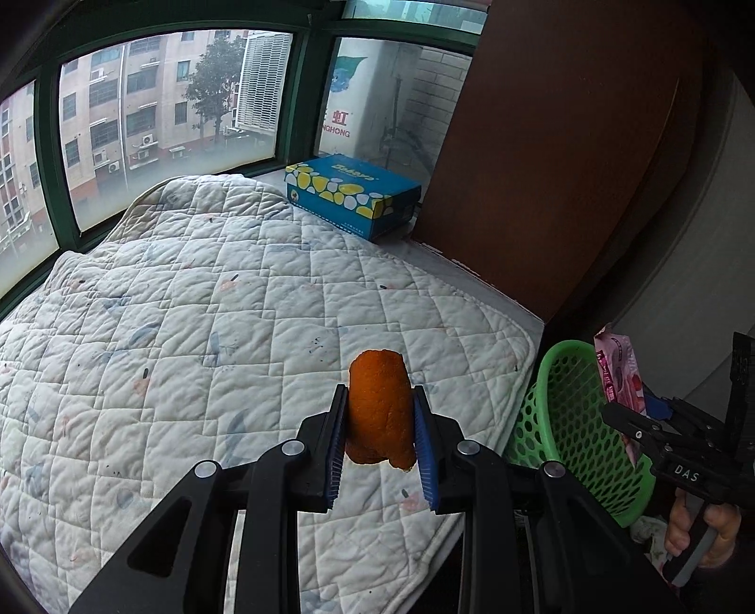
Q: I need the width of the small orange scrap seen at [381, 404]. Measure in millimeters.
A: 25
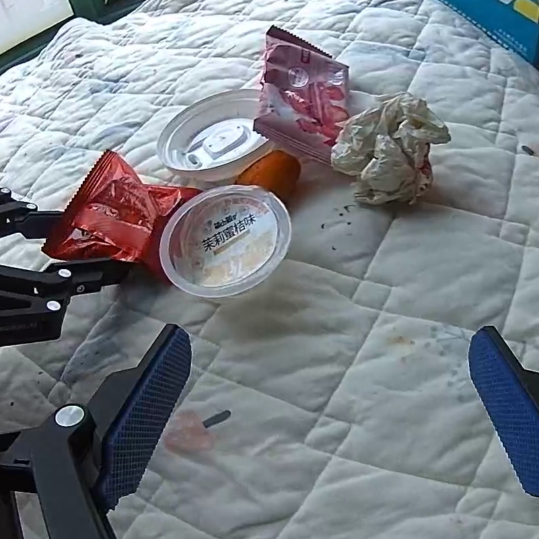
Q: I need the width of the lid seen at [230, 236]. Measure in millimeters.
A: 70
